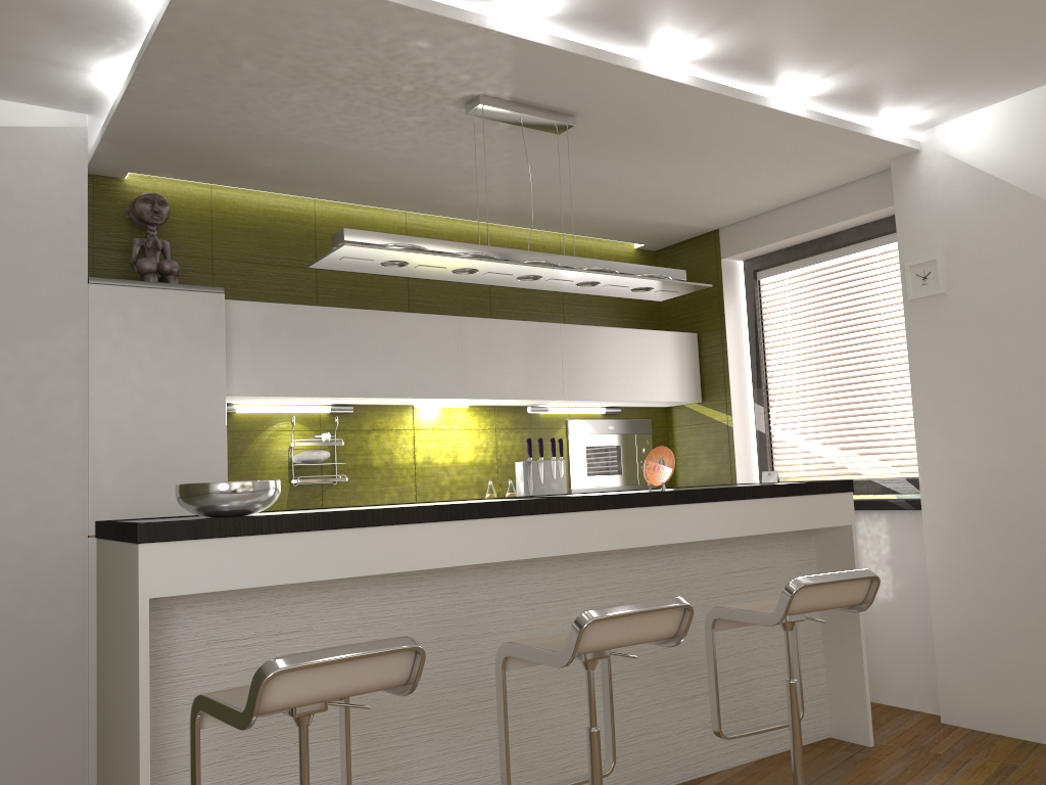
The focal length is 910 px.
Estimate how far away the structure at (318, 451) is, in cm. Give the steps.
Endpoints: (335, 416), (335, 484)
Real size ≈ 33.8 cm
Size in pixels = 484 − 416 = 68 px
Depth = focal length × real size / size in pixels = 910 × 33.8 / 68 = 452.3 cm
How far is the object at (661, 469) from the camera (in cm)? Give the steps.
Endpoints: (659, 446), (659, 487)
Real size ≈ 18.3 cm
Size in pixels = 487 − 446 = 41 px
Depth = focal length × real size / size in pixels = 910 × 18.3 / 41 = 406.2 cm
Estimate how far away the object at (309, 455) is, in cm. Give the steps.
Endpoints: (294, 456), (330, 455)
Real size ≈ 17.7 cm
Size in pixels = √((330 − 294)² + (456 − 455)²) = 36 px
Depth = focal length × real size / size in pixels = 910 × 17.7 / 36 = 447.4 cm
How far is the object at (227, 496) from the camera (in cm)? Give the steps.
Endpoints: (177, 499), (280, 495)
Real size ≈ 31.9 cm
Size in pixels = √((280 − 177)² + (499 − 495)²) = 103 px
Depth = focal length × real size / size in pixels = 910 × 31.9 / 103 = 281.8 cm
